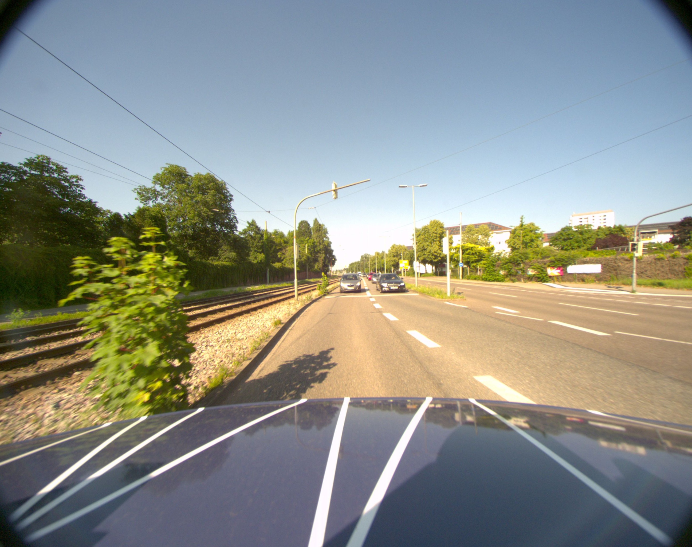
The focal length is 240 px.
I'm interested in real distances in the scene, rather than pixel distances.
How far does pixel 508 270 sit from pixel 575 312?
21.5 meters

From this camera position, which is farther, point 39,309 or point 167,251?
point 167,251

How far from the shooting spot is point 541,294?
53.3ft

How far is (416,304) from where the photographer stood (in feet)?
39.9

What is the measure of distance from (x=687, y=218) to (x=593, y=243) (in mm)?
22392

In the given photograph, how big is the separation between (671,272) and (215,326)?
3030cm

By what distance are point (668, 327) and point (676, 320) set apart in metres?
1.75

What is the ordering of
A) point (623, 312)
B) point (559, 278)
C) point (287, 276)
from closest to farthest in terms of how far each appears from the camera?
point (623, 312), point (559, 278), point (287, 276)

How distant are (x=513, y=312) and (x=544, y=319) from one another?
153 cm

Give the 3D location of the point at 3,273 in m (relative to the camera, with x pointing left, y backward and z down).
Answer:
(14.81, -10.47, -0.10)

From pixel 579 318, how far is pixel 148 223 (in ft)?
77.2

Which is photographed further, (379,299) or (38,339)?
(379,299)

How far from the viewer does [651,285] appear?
17184mm

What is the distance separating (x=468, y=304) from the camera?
11.6m

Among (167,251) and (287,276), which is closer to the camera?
(167,251)

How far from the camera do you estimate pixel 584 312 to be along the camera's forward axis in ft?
29.3

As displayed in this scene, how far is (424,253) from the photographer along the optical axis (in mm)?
65739

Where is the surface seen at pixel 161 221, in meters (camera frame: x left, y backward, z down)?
(14.79, -19.38, -4.38)

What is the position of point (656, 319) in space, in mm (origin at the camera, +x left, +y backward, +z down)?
(-9648, -7589, 1352)

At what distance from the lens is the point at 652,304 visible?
10658 millimetres

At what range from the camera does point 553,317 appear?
801 cm

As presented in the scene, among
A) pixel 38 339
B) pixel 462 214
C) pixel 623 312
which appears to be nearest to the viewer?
pixel 38 339

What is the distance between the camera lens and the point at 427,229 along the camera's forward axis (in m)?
67.3
